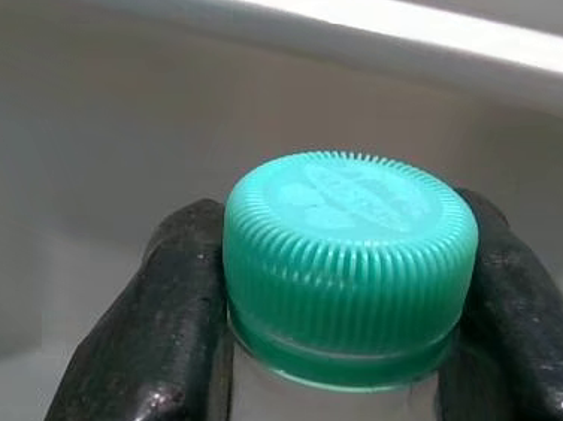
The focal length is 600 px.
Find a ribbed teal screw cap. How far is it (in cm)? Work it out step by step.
Pixel: (351, 247)
Edge pixels: (224, 253), (465, 287)
Apparent size = sqrt((465 - 224)**2 + (287 - 253)**2) = 243 px
Real size ~ 2.7 cm
Depth = focal length * real size / apparent size = 600 * 2.7 / 243 = 6.7 cm
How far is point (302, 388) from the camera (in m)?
0.072
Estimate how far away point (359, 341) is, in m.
0.065
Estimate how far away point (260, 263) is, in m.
0.066
